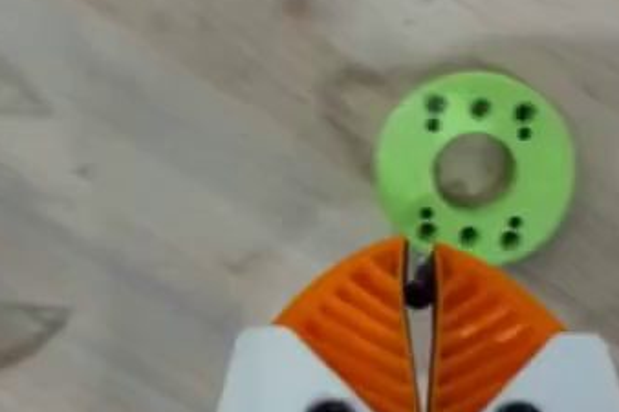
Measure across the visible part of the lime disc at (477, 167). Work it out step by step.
Physical size ≈ 8.9 cm
Edge pixels: (376, 159), (571, 175)
Size in pixels = √((571 - 376)² + (175 - 159)²) = 196 px
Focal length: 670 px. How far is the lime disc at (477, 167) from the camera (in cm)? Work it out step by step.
Depth = focal length · physical size / size in pixels = 670 · 8.9 / 196 = 30.4 cm
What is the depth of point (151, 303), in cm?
34.6
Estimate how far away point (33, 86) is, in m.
0.322
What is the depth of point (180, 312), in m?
0.347
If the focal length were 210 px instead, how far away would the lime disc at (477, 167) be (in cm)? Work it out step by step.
Depth = focal length · physical size / size in pixels = 210 · 8.9 / 196 = 9.5 cm
